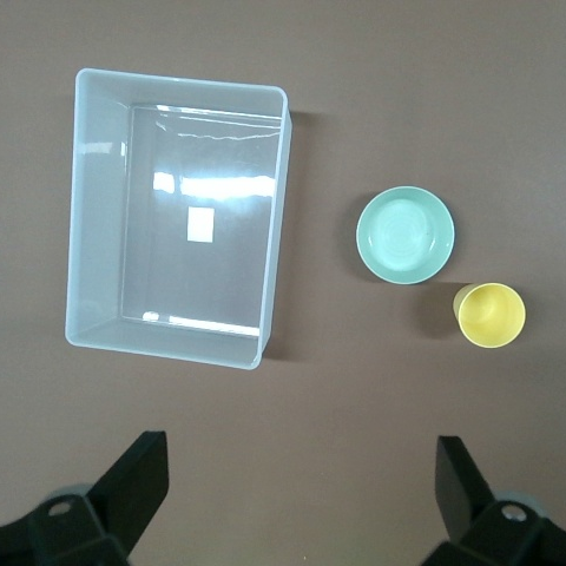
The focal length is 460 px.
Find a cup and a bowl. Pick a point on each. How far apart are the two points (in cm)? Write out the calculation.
Cup: at (491, 315), depth ≈ 59.6 cm
Bowl: at (407, 236), depth ≈ 60.5 cm
Offset across the image ≈ 15.0 cm
Depth offset = 60.5 − 59.6 = 0.9 cm
Distance = √(offset across the image² + depth offset²) = √(15.0² + 0.9²) = 15.0 cm
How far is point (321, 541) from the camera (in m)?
0.67
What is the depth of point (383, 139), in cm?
59.2
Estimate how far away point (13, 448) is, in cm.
67.9
